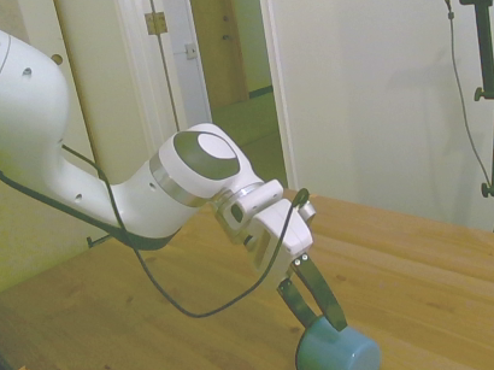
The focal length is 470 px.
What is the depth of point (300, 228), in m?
0.583
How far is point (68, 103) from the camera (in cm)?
48.2
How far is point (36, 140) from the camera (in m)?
0.462
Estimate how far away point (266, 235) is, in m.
0.624
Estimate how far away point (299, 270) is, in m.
0.593
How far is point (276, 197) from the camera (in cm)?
62.3
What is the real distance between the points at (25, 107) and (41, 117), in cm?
1.8
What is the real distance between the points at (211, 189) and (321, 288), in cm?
18.6
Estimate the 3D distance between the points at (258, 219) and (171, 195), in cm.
11.3
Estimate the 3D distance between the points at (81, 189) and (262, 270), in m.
0.279
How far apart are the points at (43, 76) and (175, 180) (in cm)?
19.8
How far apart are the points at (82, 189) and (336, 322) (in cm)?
34.5
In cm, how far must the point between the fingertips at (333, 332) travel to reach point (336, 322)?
4.8
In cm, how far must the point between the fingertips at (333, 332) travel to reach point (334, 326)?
4.9
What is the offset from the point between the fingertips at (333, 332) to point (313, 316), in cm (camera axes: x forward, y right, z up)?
4.5, -2.5, 0.2
